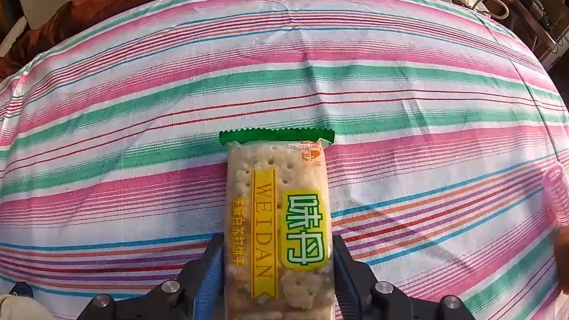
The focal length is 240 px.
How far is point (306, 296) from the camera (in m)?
0.093
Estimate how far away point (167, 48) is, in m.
0.186
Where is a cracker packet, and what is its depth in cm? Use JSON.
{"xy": [279, 236], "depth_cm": 10.3}
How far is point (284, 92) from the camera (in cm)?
16.8
